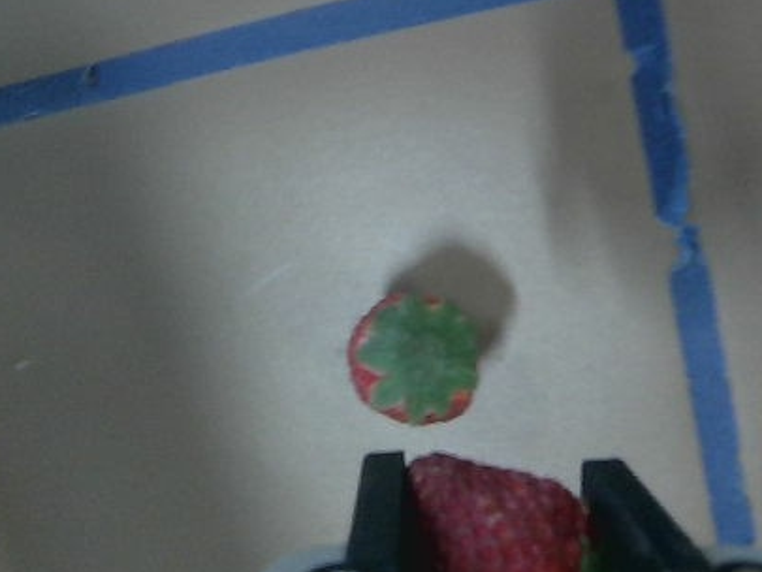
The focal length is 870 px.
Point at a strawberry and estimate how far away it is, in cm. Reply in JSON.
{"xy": [503, 557], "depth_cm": 12.6}
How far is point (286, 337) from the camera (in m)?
0.231
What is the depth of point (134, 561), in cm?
26.1
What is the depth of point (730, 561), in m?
0.116
